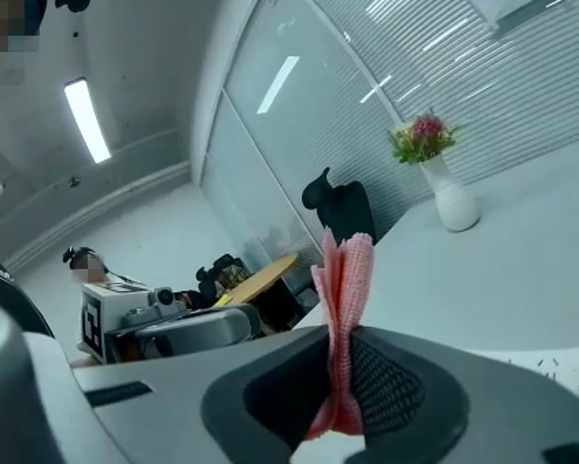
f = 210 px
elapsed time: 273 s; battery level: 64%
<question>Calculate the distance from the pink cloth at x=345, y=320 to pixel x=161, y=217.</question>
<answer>165.1 in.</answer>
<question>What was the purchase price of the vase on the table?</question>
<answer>The photo cannot show that.</answer>
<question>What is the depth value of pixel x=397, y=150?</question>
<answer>17.3 in.</answer>
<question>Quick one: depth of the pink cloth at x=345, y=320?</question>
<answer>3.6 in.</answer>
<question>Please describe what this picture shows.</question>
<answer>A gripper holds a piece of pink cloth above a pale table with a vase of flowers, in an office-like room with glass partitions and blinds.</answer>
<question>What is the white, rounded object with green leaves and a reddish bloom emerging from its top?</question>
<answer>It is a vase holding flowers.</answer>
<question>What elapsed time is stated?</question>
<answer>273 s</answer>
